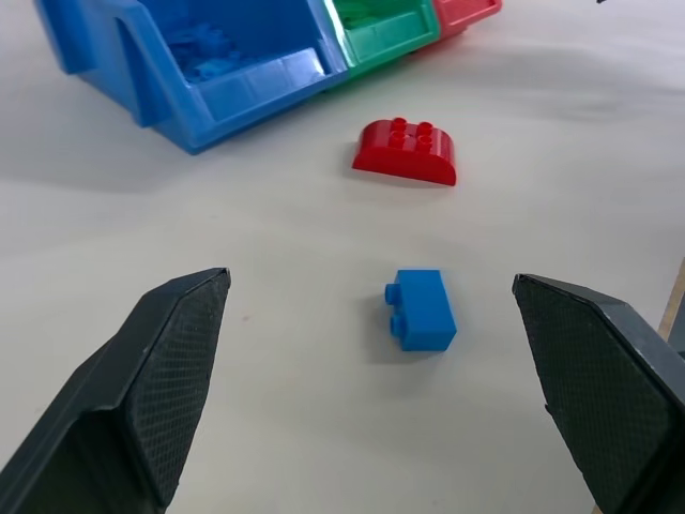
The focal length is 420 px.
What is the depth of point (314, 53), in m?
0.26
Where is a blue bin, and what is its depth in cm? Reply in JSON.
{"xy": [200, 70], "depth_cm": 24.6}
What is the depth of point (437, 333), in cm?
16.3
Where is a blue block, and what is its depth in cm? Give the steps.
Position in the image: (422, 321)
Opposite edges: (414, 270), (427, 350)
Apparent size = sqrt((427 - 414)**2 + (350 - 270)**2) = 81 px
Physical size ~ 3.4 cm
Depth = focal length * physical size / apparent size = 420 * 3.4 / 81 = 17.6 cm
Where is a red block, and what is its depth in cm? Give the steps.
Position in the image: (396, 147)
Opposite edges: (359, 140), (454, 156)
Apparent size = sqrt((454 - 359)**2 + (156 - 140)**2) = 96 px
Physical size ~ 5.8 cm
Depth = focal length * physical size / apparent size = 420 * 5.8 / 96 = 25.4 cm
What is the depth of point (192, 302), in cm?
7.8
